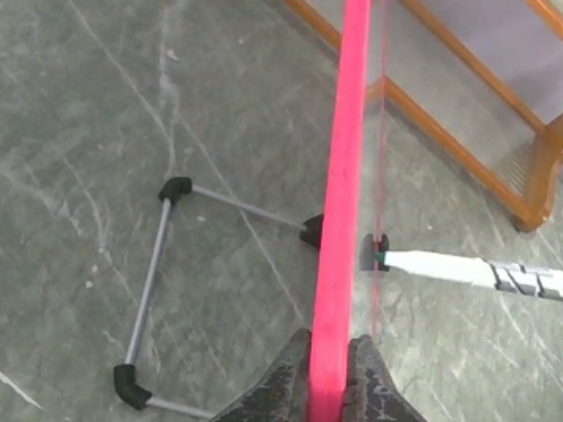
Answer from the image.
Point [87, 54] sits 47.7 centimeters from the camera.
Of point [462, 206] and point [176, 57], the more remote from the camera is point [462, 206].
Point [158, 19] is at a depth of 53.3 centimeters.
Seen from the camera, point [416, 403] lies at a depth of 46.8 centimeters.
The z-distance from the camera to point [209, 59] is 54.0 centimeters.
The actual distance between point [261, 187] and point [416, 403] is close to 19.0 centimeters.
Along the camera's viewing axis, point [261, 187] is 49.8 centimeters out.
